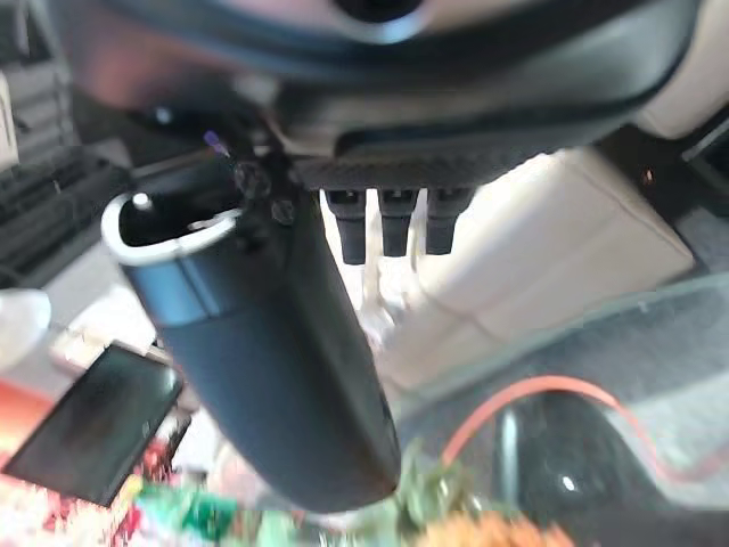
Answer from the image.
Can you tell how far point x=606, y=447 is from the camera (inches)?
About 8.6in.
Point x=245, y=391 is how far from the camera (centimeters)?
About 7.3cm.
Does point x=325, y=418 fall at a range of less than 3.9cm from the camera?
Nope.
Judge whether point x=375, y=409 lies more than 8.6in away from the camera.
Nope.
